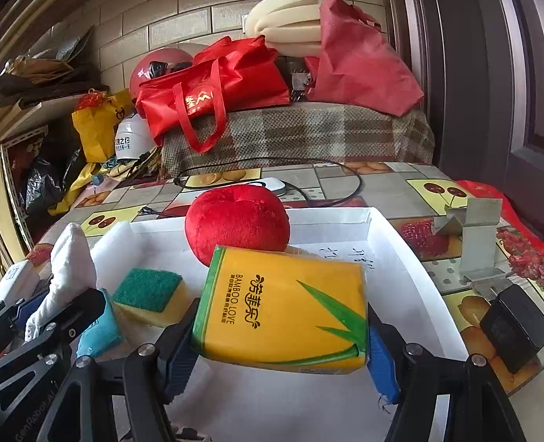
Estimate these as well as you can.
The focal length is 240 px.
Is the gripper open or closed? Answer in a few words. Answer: Partly open, closed around an object
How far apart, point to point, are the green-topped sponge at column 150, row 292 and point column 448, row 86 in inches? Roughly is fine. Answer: 29in
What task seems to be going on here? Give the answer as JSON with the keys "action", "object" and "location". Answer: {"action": "picking up or putting down", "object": "orange package", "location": "white tray"}
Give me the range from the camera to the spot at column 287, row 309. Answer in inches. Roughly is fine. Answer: 4in
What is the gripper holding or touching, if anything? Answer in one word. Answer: Package
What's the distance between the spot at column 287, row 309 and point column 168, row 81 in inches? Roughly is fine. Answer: 26in
